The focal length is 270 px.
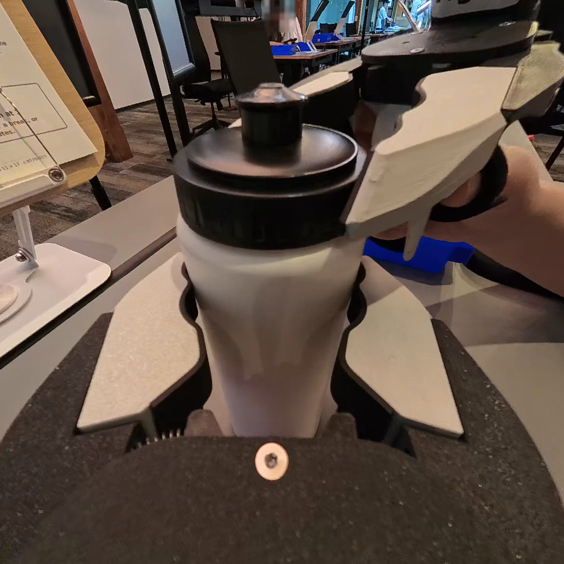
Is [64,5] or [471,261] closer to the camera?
[471,261]

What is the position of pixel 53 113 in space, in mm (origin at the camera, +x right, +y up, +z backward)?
(-221, 163, -248)

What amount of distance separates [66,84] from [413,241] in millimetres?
358

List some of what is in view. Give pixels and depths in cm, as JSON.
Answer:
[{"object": "black screw lid", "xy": [266, 207], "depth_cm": 6.9}, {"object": "white bottle", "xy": [270, 315], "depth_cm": 9.2}]

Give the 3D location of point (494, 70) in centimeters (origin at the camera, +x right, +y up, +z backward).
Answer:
(7.5, 7.5, -9.5)

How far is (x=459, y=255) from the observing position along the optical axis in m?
0.319

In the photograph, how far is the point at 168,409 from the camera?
65mm

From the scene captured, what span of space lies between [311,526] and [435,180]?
7.8 centimetres

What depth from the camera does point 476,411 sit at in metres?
0.065

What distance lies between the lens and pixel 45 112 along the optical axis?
24.4 cm

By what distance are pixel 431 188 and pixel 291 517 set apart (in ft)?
0.253

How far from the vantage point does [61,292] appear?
320 millimetres

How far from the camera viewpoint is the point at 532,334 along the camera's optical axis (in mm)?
284

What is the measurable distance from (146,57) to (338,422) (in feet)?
6.864

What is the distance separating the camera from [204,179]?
7.3 centimetres

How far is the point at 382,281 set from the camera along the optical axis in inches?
4.24

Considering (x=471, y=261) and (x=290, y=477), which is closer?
(x=290, y=477)

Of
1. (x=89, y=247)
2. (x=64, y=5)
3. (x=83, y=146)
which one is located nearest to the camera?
(x=83, y=146)
